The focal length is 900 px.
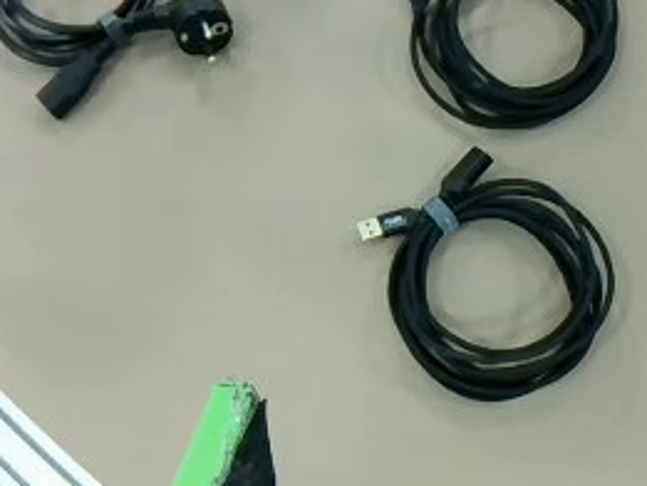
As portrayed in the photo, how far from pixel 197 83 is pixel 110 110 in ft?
0.199

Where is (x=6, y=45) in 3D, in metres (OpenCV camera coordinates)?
(-0.228, -0.133, 0.598)

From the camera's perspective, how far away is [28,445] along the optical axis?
26.37 inches

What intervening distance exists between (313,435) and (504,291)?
138mm

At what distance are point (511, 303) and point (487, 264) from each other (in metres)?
0.028

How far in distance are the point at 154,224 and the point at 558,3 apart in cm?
29.6

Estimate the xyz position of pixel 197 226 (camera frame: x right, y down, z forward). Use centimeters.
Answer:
(-7.8, -0.9, 54.7)

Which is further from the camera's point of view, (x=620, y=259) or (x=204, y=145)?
(x=204, y=145)

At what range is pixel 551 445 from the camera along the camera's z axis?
19.22 inches

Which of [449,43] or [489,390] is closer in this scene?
[489,390]

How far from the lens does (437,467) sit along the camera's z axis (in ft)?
1.617

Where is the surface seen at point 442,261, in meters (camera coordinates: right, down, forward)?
(0.069, 0.011, 0.523)

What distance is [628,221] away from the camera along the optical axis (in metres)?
0.515

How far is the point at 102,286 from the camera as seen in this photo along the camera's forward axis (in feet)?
1.786

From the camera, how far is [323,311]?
0.524m

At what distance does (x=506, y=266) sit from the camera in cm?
51.7

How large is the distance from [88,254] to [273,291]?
0.400 feet

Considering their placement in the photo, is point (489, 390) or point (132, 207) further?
point (132, 207)

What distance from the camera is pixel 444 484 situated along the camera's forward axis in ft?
1.607

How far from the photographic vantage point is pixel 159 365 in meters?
0.527

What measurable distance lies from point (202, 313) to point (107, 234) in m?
0.080
